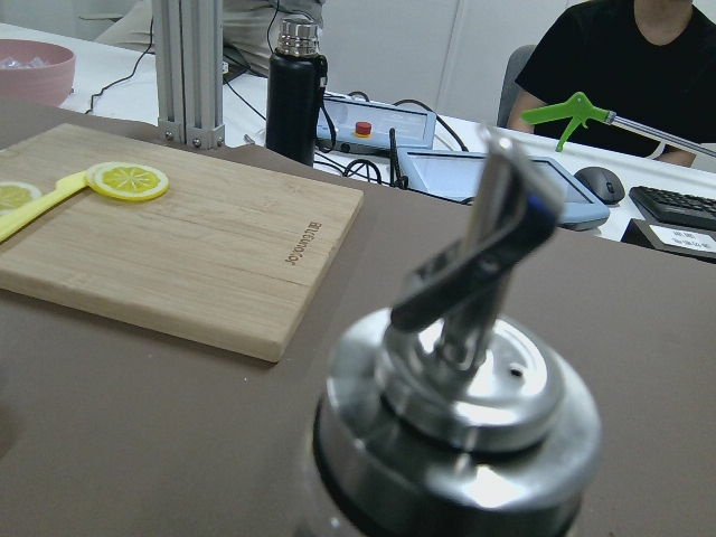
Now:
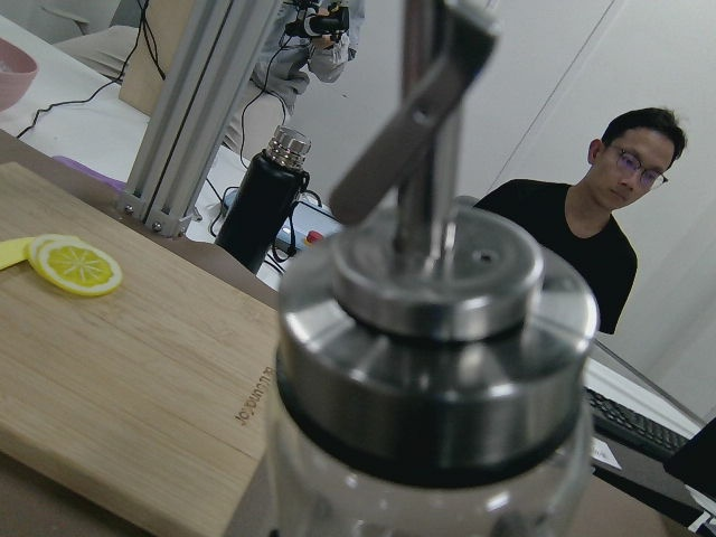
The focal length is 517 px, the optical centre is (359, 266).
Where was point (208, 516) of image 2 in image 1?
[269, 327]
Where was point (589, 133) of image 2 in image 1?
out of view
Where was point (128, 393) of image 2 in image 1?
[188, 258]
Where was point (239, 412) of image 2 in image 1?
[289, 256]
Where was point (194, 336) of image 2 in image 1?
[240, 212]
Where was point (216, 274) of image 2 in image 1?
[257, 166]
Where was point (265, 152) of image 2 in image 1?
[278, 50]
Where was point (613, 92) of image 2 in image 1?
out of view
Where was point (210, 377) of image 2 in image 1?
[259, 237]
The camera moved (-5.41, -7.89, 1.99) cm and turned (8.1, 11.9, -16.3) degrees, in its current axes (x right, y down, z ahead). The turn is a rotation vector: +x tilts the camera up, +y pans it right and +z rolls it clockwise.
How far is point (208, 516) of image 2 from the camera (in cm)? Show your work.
Match in image 1: (269, 327)
Lens distortion: small
Corrected for the turn = (269, 327) rotated by (-8.1, -11.9, 16.3) degrees = (124, 362)
Parallax in y = 362 − 516 = -154 px
Pixels from centre = 362 − 266 = 96 px
Depth = (focal length × move down − pixels from centre × move ahead) ÷ parallax = (517 × (-7.89) − 96 × 1.99) ÷ (-154) = (-4079.13 − 191.04) ÷ (-154) = -4270.17 ÷ (-154) = 27.7 cm
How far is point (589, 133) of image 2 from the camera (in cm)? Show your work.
Match in image 1: out of view, so can't triangulate
Estimated depth ≈ 222.4 cm
